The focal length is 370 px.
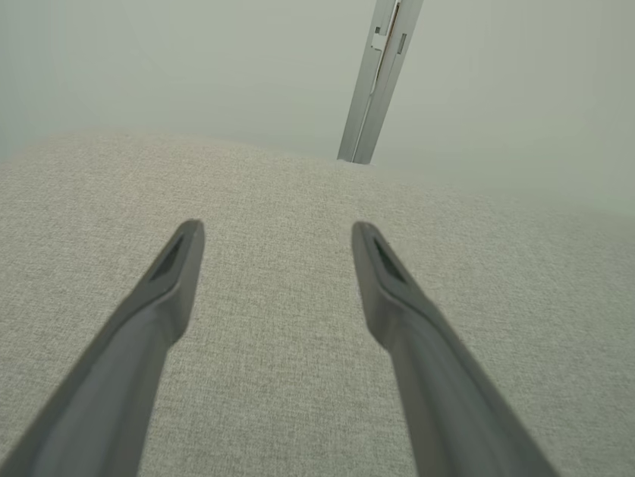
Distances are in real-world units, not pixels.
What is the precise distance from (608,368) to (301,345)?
0.210 metres

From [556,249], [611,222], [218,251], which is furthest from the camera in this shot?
[611,222]

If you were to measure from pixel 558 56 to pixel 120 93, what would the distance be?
33.53 inches

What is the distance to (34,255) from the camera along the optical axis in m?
0.236

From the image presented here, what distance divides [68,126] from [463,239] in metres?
0.839

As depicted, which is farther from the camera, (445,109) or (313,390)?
(445,109)

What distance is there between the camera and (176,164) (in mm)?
377

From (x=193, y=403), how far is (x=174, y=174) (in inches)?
9.49

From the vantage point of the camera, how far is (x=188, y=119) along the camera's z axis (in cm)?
74.9

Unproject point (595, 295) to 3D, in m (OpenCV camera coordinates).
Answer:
(0.229, 0.047, 0.333)

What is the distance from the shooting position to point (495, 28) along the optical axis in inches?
25.93

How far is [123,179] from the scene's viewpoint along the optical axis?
0.332 meters

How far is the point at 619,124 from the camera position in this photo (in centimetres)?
75.9

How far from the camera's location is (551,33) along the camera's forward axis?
66.4 cm

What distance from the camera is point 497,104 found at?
73.6cm

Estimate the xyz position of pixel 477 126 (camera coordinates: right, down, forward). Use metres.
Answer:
(0.316, -0.224, 0.760)

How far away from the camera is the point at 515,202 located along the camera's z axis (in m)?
0.466

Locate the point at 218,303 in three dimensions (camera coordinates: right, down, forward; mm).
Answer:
(-65, 43, 239)

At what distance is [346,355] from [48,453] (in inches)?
7.75

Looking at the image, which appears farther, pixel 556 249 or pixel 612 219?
pixel 612 219

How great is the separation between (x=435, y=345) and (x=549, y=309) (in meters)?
0.281

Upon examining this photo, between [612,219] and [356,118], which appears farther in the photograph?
[356,118]

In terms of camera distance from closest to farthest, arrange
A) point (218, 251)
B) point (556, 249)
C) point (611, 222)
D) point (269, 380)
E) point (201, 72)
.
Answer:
point (269, 380) → point (218, 251) → point (556, 249) → point (611, 222) → point (201, 72)
